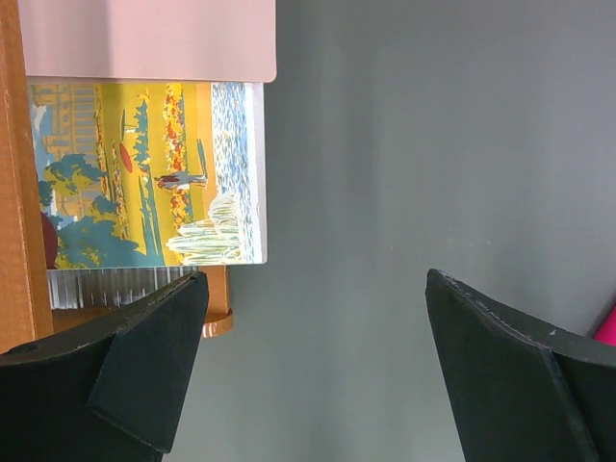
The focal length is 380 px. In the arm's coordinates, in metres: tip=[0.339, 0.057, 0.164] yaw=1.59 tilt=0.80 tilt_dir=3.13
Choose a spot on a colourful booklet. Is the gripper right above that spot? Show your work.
Colourful booklet: pixel (150, 168)
Going straight down, the gripper lands at: (312, 243)
Error right in the image ≈ -0.103 m
Error up in the image ≈ 0.053 m
Image right, in the arm's axes = (cos(yaw), sin(yaw)) = (cos(1.59), sin(1.59)) = (-0.019, 1.000)
Image up, in the arm's axes = (-sin(yaw), cos(yaw)) = (-1.000, -0.019)
Move = error right * image right + error up * image up = -0.103 * (-0.019, 1.000) + 0.053 * (-1.000, -0.019) = (-0.051, -0.104) m
Goal = tip + move = (0.339, 0.057) + (-0.051, -0.104) = (0.288, -0.047) m
Distance to move = sqrt((-0.051)^2 + (-0.104)^2) = 0.116 m
Lined up (within 0.02 m)? 0.116 >= 0.02, so no
